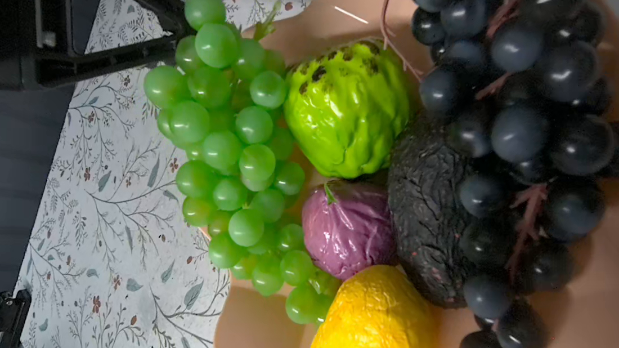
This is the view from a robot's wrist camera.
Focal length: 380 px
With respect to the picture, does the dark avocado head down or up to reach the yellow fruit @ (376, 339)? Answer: down
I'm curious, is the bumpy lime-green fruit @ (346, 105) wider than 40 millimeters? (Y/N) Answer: Y
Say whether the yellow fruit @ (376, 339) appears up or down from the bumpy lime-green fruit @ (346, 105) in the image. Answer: down
